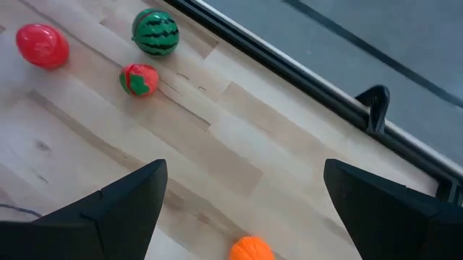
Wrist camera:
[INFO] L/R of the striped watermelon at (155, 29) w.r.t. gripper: left
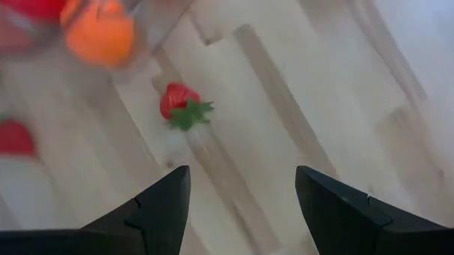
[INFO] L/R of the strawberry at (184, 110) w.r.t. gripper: left
